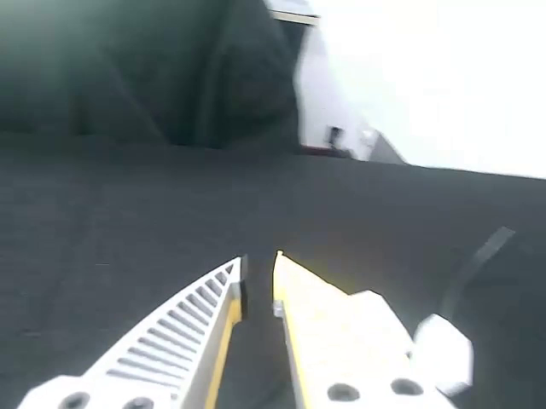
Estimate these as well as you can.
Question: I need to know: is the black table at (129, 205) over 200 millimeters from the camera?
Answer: yes

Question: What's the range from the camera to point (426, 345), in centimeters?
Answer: 27.9 centimeters

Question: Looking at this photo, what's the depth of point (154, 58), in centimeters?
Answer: 43.1 centimeters

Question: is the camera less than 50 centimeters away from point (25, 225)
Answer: yes

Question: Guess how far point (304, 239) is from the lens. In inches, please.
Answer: 14.6 inches

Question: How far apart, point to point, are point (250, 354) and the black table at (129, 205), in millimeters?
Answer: 187 millimeters

